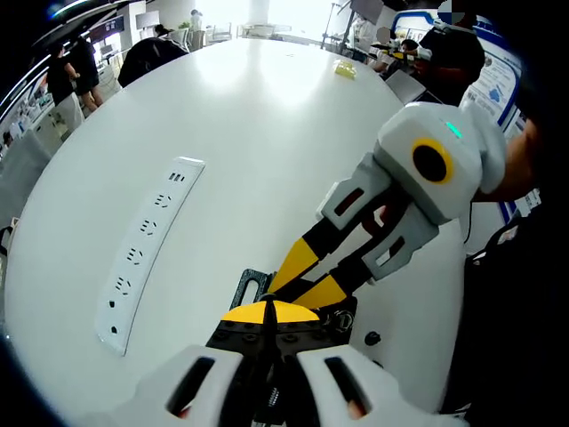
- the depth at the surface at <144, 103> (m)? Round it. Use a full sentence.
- In this image, the depth of the surface at <144, 103> is roughly 0.35 m.
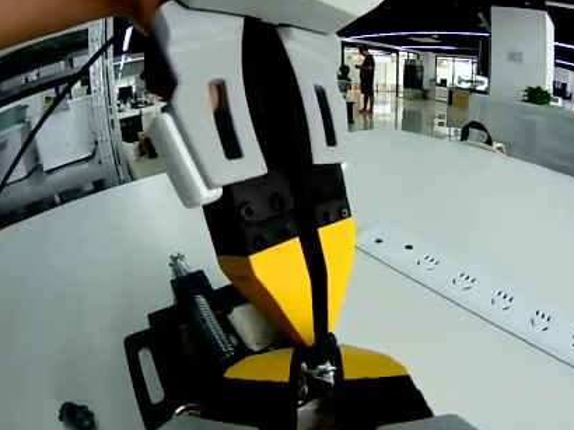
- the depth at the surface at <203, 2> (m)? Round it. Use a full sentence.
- In this image, the depth of the surface at <203, 2> is roughly 0.07 m.
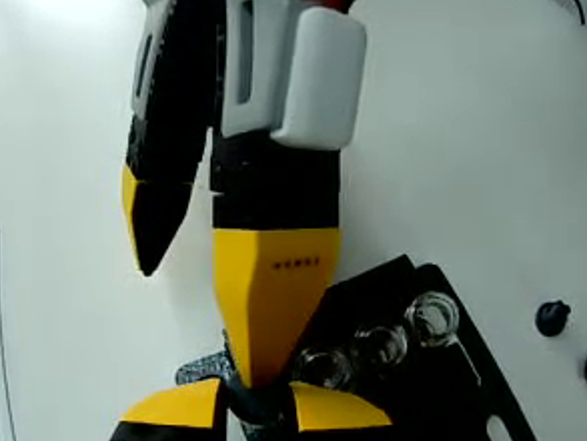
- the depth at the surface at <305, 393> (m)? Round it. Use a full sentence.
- In this image, the depth of the surface at <305, 393> is roughly 0.11 m.
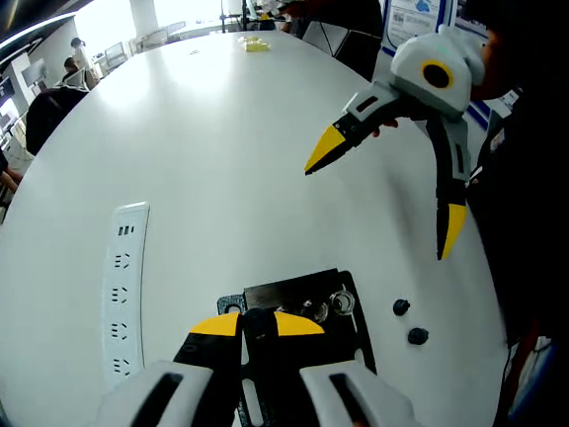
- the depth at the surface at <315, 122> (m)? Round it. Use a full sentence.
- In this image, the depth of the surface at <315, 122> is roughly 0.36 m.
